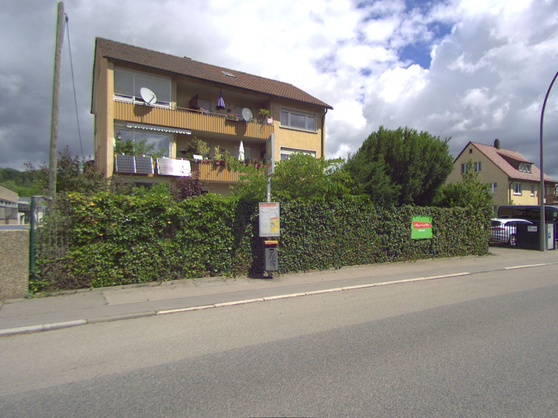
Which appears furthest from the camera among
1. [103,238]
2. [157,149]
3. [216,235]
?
[157,149]

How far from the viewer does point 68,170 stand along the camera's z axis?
15.0 m

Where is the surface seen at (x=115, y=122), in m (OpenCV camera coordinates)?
(-8.47, -4.33, 18.01)

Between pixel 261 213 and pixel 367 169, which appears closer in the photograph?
pixel 261 213

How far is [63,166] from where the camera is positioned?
1448 centimetres

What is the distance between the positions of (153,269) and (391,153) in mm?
8372

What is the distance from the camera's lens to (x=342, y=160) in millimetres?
12082

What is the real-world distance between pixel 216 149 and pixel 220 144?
6.90 ft

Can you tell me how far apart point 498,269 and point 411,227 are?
9.42 feet

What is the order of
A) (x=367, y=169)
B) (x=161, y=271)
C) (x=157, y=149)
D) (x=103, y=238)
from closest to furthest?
(x=103, y=238)
(x=161, y=271)
(x=367, y=169)
(x=157, y=149)

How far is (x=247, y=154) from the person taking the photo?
23.4m

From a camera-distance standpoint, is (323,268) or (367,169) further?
(367,169)

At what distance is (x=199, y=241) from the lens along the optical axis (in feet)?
27.1

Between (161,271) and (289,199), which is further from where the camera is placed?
(289,199)

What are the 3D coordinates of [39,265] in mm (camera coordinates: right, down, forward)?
(-4672, 1068, 6754)

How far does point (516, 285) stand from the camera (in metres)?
7.83

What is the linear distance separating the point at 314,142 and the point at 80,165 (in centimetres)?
1499

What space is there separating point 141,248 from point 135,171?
11776 millimetres

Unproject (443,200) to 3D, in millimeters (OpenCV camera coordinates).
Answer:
(7190, -378, 14880)

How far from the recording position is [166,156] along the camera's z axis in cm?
1929

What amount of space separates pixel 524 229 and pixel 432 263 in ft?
31.7

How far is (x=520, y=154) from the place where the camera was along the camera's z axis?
165 ft

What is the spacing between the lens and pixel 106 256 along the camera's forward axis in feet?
23.6
